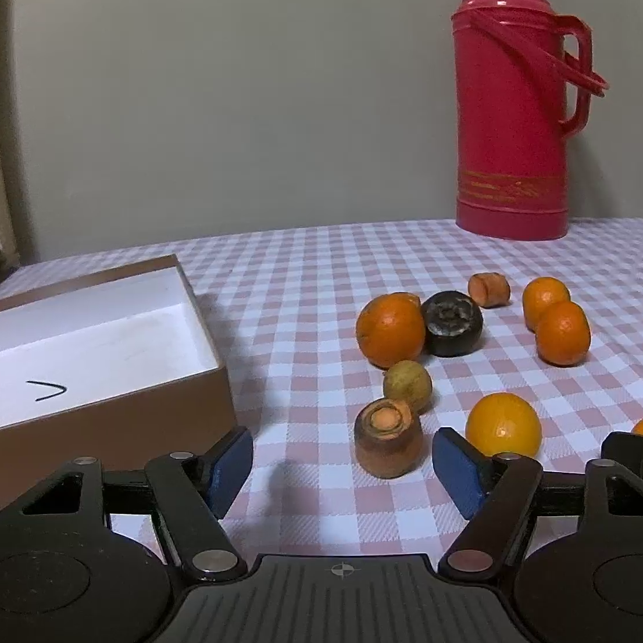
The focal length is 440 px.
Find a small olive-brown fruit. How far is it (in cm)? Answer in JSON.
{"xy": [407, 386], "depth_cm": 19.8}
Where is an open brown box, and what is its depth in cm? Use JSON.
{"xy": [111, 435], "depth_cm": 15.9}
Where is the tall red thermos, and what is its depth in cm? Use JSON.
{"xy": [515, 104], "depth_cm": 40.7}
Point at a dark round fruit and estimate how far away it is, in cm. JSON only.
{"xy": [452, 322], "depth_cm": 25.1}
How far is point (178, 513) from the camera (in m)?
0.074
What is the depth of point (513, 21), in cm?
36.4
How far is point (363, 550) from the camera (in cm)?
14.0
